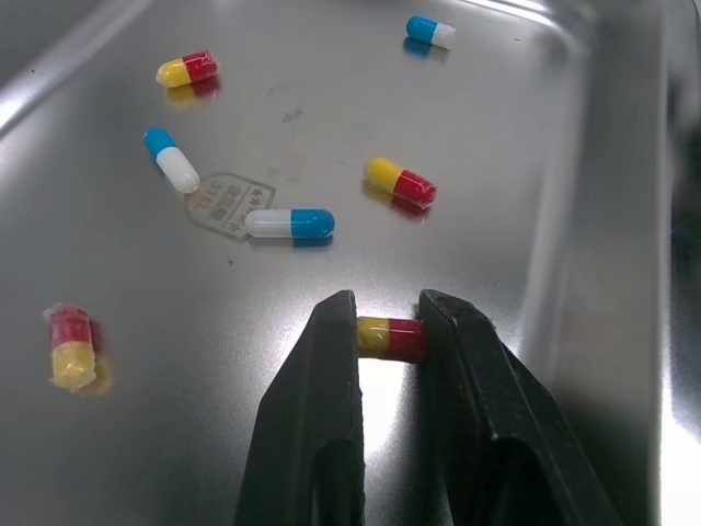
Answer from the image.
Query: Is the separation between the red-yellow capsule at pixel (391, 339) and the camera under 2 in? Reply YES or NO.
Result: NO
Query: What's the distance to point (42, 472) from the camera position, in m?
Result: 0.083 m
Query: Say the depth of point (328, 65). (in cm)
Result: 14.9 cm
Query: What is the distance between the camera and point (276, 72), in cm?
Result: 14.6 cm
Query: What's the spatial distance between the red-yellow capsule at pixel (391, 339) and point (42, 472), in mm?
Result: 75 mm
